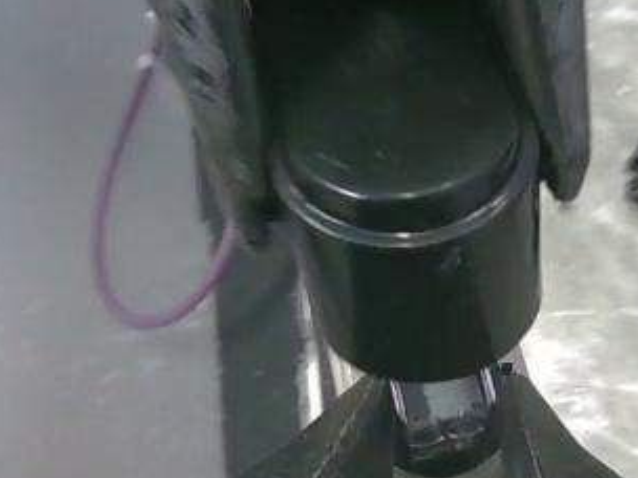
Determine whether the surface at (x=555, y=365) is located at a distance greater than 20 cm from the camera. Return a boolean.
True

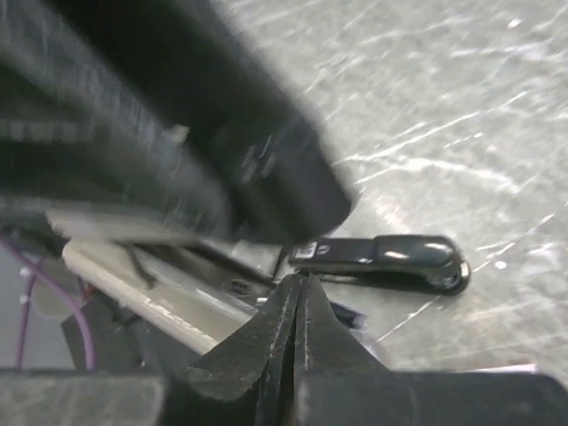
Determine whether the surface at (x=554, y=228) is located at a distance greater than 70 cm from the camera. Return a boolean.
False

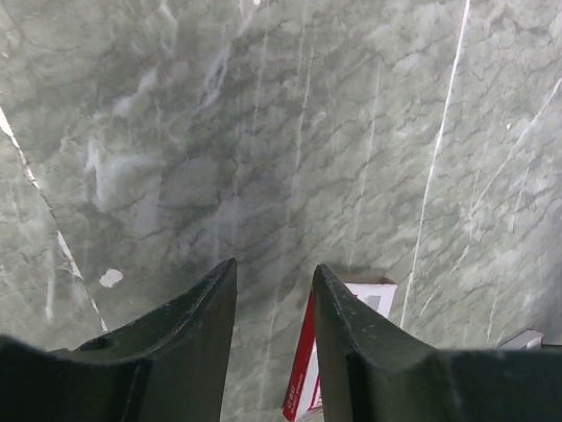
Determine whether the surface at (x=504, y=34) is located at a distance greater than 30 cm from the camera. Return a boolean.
False

